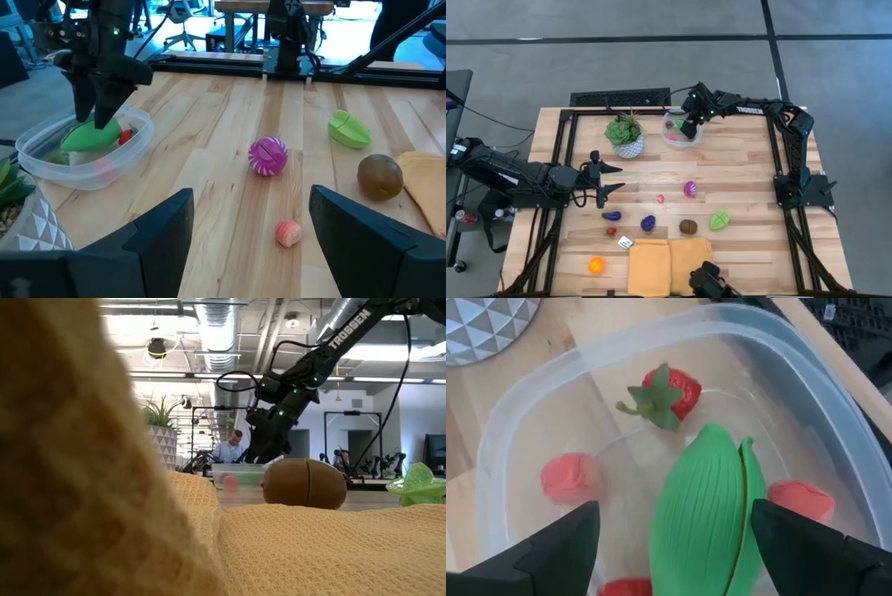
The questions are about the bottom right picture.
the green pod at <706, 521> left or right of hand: right
